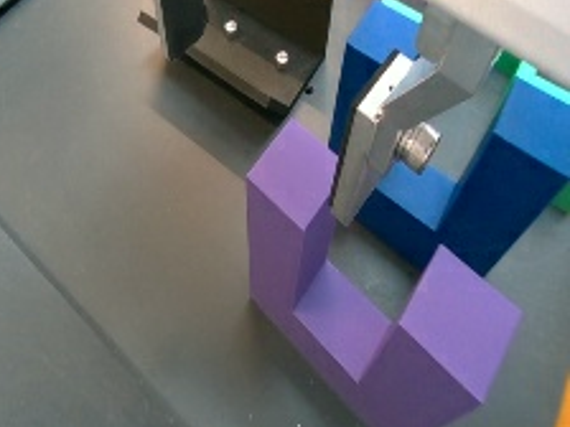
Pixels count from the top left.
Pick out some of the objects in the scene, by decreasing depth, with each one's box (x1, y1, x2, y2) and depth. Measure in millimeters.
- green block: [494, 51, 522, 79], 302 mm
- green block: [552, 183, 570, 214], 253 mm

